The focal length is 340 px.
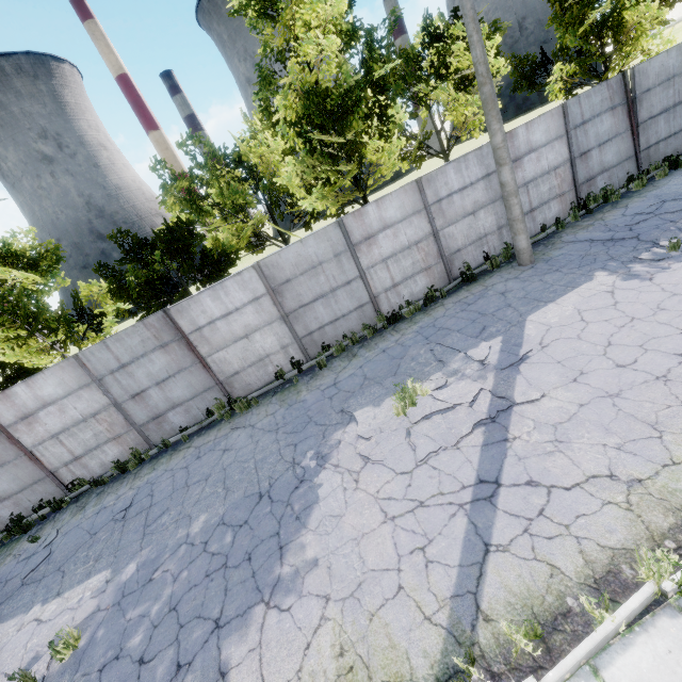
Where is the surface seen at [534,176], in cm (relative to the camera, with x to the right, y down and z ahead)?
(678, -577, 1196)

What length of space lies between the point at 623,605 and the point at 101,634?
7638 mm

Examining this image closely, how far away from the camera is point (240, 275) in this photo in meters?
10.1

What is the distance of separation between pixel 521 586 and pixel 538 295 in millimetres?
7252

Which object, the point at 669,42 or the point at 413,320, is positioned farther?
the point at 669,42

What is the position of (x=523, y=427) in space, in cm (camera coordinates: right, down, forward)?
(305, 145, 570)

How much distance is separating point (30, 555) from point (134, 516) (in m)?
3.32

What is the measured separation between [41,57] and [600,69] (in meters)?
110

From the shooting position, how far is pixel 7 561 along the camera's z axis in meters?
9.11

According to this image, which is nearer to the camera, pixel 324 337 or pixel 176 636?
pixel 176 636

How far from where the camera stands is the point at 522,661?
11.1ft

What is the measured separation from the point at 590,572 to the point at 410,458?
2.88 meters

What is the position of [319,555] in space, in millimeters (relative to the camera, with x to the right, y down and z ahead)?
(-340, 3340, 5305)

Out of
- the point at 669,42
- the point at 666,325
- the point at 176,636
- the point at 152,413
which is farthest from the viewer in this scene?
the point at 669,42

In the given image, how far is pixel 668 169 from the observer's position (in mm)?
12609

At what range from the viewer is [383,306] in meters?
11.9

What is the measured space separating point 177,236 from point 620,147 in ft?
57.2

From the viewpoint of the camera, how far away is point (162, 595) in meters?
5.95

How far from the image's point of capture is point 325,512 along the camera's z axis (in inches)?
235

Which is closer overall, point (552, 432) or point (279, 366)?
point (552, 432)

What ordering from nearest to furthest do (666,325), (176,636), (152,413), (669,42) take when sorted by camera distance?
(176,636)
(666,325)
(152,413)
(669,42)

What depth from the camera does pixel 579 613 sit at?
11.5 feet

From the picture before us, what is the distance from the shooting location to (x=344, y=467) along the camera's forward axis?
6.70 m
